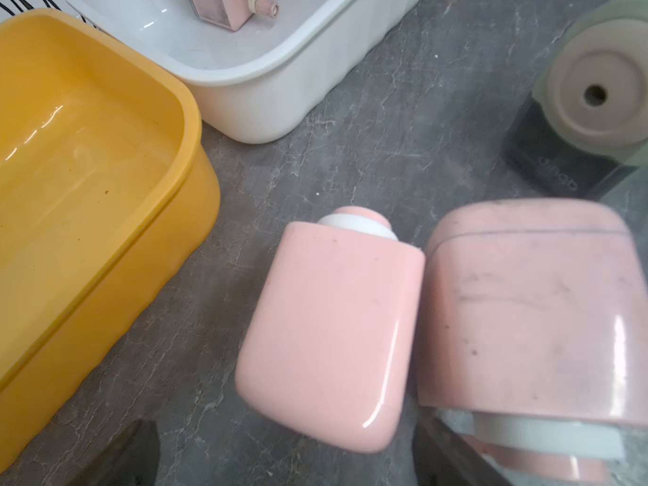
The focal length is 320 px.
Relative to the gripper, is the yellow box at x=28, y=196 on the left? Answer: Yes.
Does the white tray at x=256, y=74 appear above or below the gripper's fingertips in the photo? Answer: In the photo, the white tray at x=256, y=74 is above the gripper's fingertips.
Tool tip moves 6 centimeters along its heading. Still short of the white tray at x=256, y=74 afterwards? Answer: Yes.
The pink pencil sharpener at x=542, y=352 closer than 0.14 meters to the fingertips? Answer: Yes.
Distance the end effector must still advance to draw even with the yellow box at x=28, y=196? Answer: 19.4 centimeters from the fingertips.
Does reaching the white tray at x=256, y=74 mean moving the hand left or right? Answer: The answer is left.
